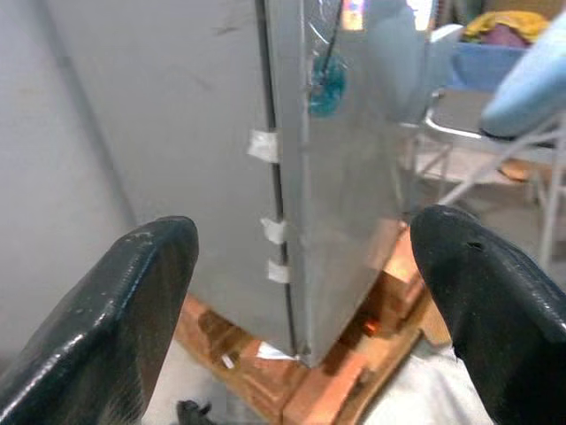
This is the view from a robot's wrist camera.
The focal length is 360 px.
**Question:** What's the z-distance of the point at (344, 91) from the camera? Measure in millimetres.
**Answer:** I'd estimate 422 millimeters.

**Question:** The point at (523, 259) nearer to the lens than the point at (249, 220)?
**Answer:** Yes

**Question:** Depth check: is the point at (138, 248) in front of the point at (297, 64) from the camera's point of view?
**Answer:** Yes

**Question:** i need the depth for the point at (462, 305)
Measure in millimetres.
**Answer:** Approximately 78 millimeters.

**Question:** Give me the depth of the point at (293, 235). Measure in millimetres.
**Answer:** Its depth is about 480 millimeters.

